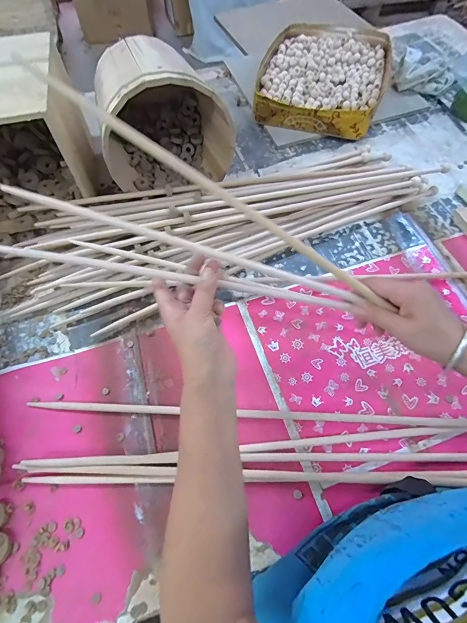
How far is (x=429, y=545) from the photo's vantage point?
210mm

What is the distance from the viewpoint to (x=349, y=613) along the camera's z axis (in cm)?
20.5

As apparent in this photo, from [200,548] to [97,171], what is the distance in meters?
0.666

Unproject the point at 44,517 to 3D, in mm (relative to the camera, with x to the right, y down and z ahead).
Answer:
(-236, 258, 408)

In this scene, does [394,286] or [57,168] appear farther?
[57,168]

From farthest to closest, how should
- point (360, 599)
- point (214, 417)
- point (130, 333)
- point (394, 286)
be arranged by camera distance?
point (130, 333)
point (394, 286)
point (214, 417)
point (360, 599)

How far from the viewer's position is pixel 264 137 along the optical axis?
0.761m

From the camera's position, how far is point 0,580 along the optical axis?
0.377 meters

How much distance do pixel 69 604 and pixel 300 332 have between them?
1.471ft

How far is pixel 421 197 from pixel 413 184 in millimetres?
47

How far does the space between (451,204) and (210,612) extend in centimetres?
73.9

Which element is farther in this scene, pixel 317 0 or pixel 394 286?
pixel 317 0

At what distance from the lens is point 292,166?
0.712 m

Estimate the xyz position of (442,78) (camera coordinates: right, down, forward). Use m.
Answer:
(0.505, -0.564, 0.788)

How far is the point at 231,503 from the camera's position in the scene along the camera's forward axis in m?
0.306

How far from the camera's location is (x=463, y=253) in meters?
0.592

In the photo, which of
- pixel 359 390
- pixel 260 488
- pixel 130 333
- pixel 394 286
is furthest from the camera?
pixel 130 333

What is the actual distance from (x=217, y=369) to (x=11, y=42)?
68.2 cm

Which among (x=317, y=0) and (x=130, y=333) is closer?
(x=130, y=333)

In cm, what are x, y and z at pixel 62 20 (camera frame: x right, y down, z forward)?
(-106.8, -181.9, 204.0)

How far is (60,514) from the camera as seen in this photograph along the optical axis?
41.0 cm

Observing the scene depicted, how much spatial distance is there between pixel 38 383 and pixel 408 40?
1246 millimetres

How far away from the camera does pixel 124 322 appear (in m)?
0.540
